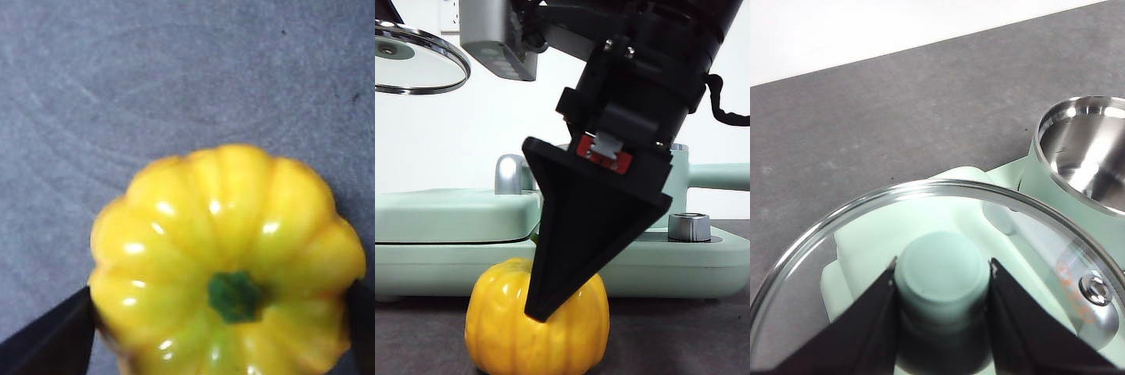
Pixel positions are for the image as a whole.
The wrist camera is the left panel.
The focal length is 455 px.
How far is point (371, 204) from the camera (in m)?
0.162
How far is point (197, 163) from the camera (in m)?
0.119
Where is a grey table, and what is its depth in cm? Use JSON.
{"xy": [191, 71], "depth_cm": 16.3}
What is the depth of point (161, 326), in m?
0.109
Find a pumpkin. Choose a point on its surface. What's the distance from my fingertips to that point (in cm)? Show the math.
Where the fingertips would meet: at (223, 301), depth ≈ 12.3 cm
Pumpkin: at (225, 278), depth ≈ 10.9 cm
Forward = object depth - fingertip depth = 10.9 - 12.3 = -1.4 cm
Right of the fingertips ≈ 0.1 cm
Down from the fingertips ≈ -0.9 cm
Straight-line distance = √(forward² + right² + down²) = √((-1.4)² + 0.1² + (-0.9)²) = 1.7 cm
